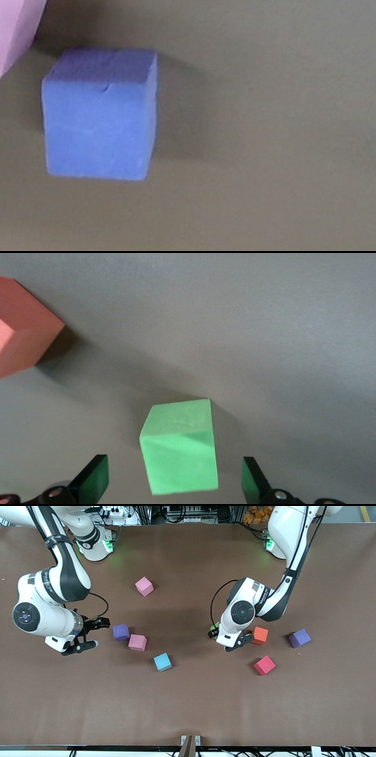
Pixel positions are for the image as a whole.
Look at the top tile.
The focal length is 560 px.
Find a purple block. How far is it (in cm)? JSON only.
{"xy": [100, 113], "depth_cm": 30.5}
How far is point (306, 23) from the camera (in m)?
0.33
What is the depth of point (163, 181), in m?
0.39
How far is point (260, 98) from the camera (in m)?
0.35
